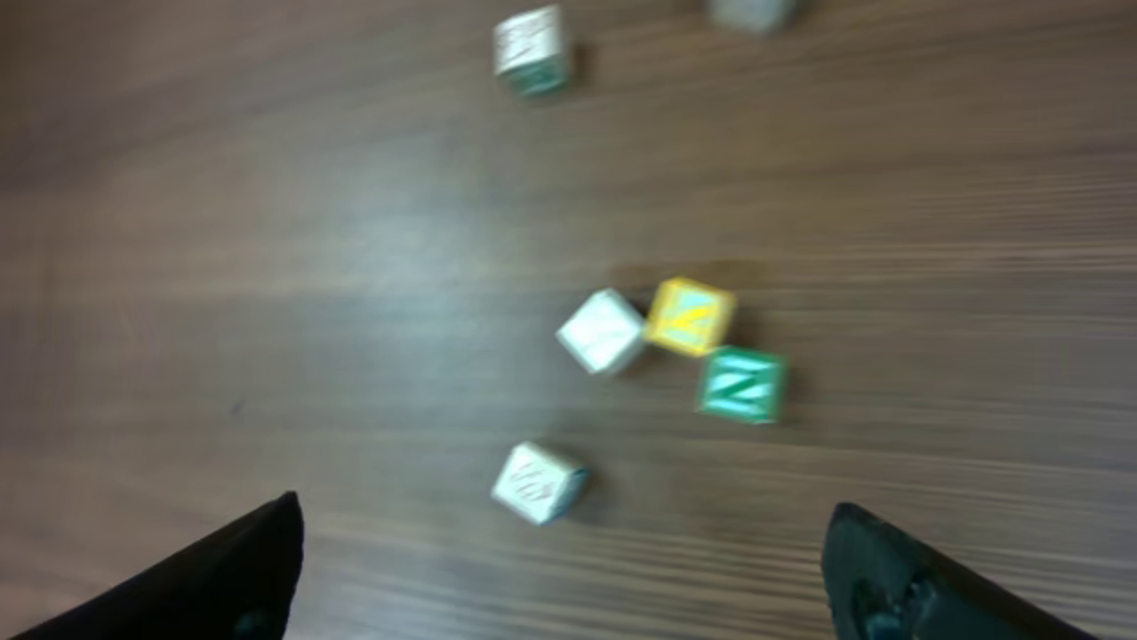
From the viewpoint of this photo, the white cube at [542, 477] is 278 mm away.
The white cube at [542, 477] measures 36 mm across.
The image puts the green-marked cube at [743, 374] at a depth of 256 mm.
